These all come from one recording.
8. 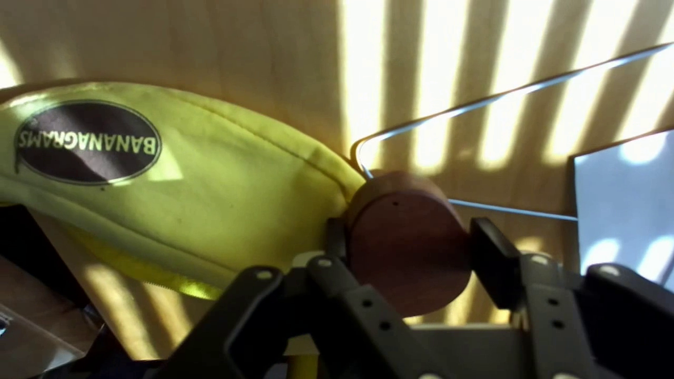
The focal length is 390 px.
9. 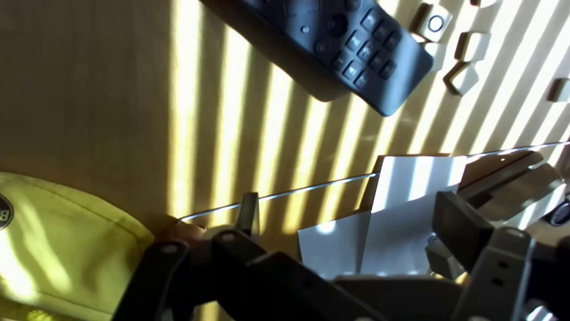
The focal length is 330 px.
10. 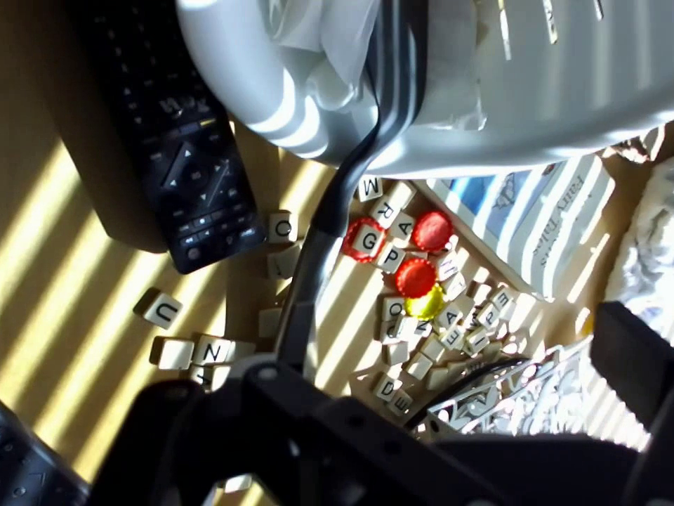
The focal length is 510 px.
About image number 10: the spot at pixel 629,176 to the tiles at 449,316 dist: 250 millimetres
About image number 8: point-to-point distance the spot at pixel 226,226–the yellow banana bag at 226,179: 22 millimetres
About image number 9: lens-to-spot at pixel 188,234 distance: 249 millimetres
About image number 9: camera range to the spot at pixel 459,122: 267 millimetres
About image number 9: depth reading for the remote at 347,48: 191 millimetres
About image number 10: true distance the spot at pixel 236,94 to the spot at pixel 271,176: 81 millimetres
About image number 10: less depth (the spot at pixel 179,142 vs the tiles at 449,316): the spot at pixel 179,142
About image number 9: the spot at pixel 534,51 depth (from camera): 250 millimetres
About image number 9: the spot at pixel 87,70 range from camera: 188 millimetres
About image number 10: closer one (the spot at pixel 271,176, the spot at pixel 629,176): the spot at pixel 271,176
